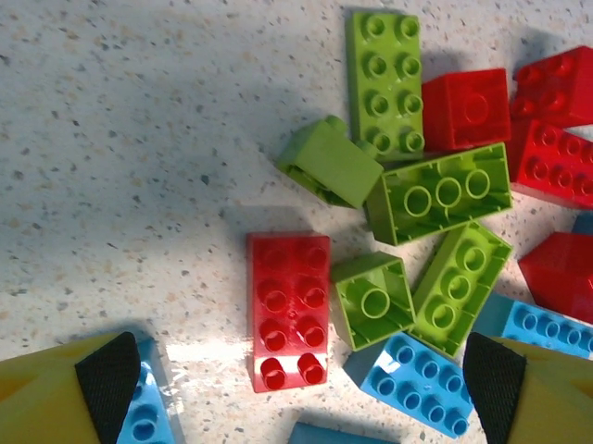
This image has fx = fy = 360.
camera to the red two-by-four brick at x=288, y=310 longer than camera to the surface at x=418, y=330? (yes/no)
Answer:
No.
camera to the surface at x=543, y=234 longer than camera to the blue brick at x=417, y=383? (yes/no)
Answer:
Yes.
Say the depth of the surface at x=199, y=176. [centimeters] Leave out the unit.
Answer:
14.9
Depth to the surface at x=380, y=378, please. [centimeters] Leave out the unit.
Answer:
15.9
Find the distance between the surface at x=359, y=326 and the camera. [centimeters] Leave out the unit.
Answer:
15.8
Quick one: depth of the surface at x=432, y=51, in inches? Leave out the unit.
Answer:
6.8
